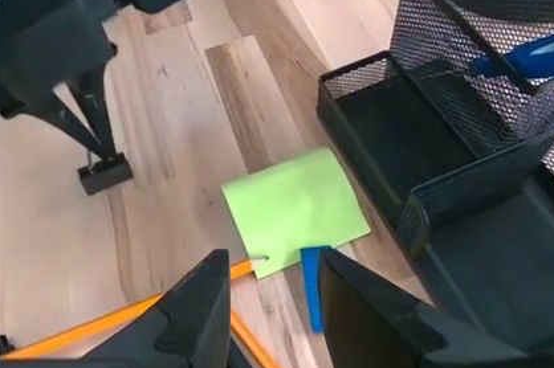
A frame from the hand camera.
The distance from the fingertips to the orange pencil at (49,344) is 19.4 centimeters.
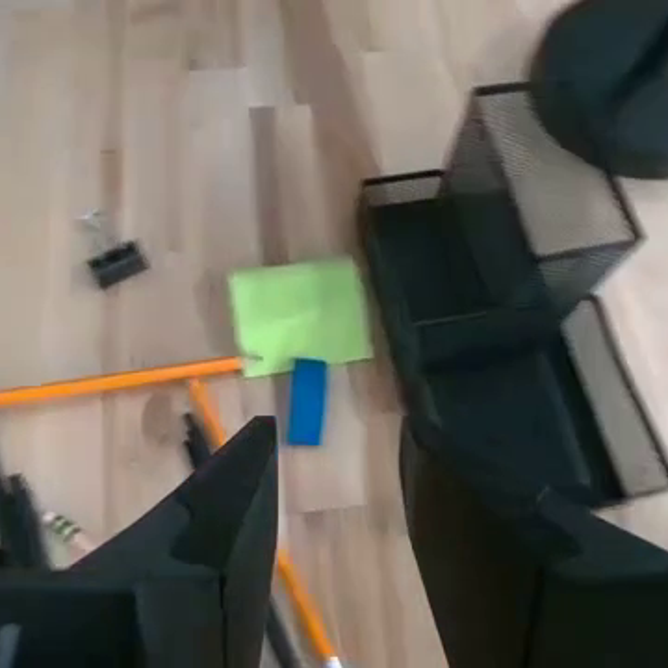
The distance from the fingertips to the binder clip is 29.0 centimeters.
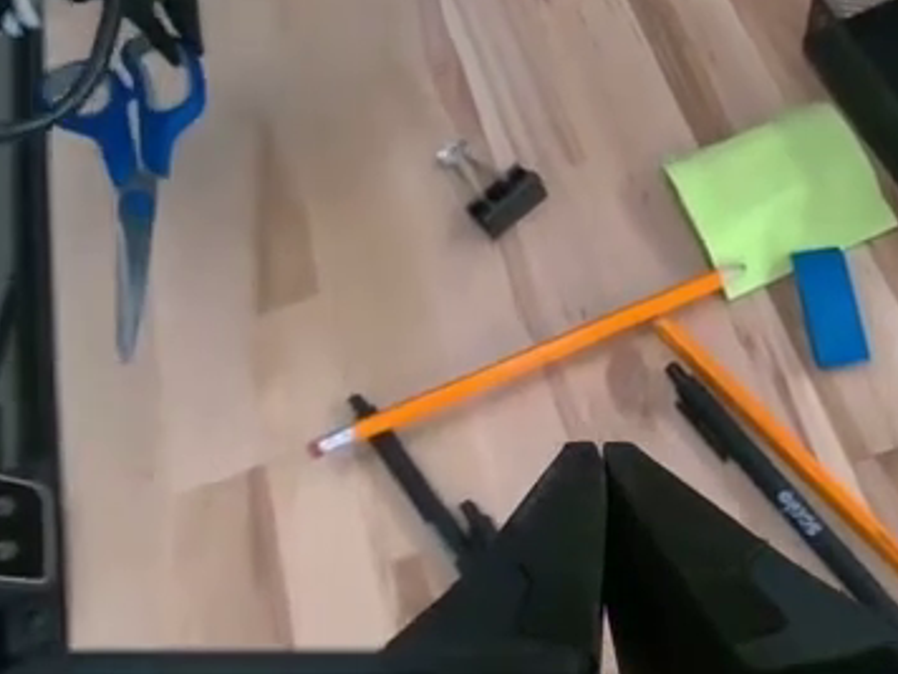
The distance from the fingertips to the small blue block is 24.0 centimeters.
